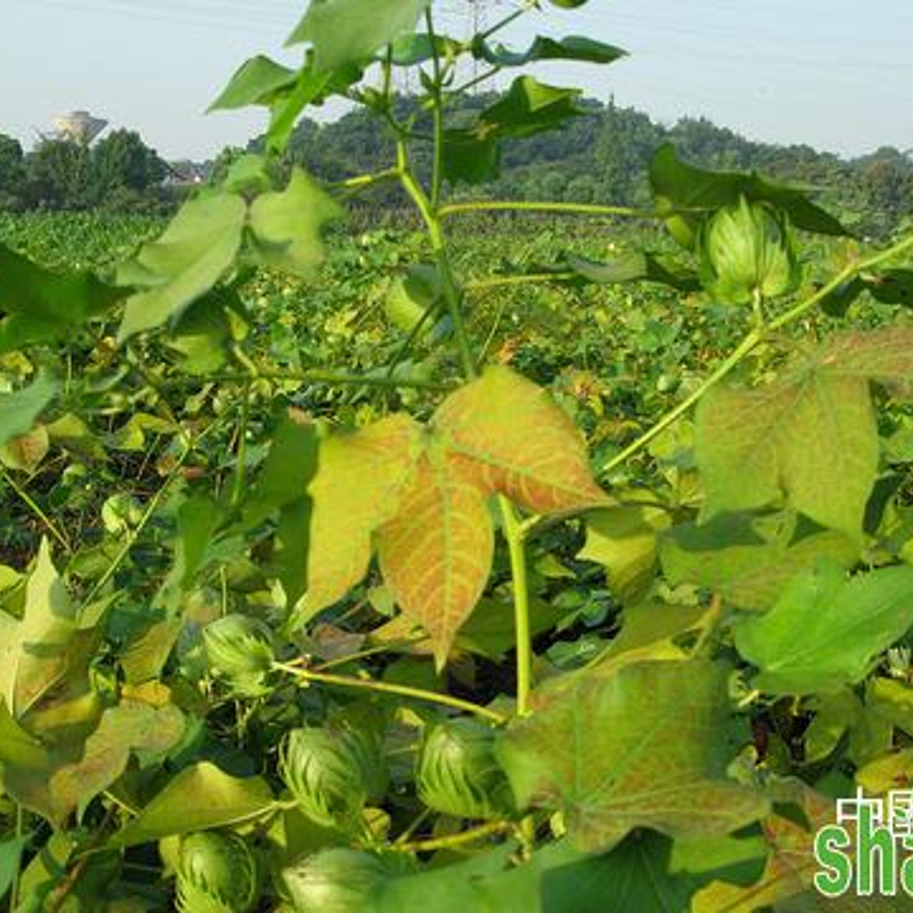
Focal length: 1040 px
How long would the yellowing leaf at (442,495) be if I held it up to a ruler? Roughly 123 mm
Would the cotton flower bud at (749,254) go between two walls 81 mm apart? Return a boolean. True
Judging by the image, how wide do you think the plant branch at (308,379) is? Roughly 4 mm
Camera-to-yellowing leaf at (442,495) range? Roughly 417 mm
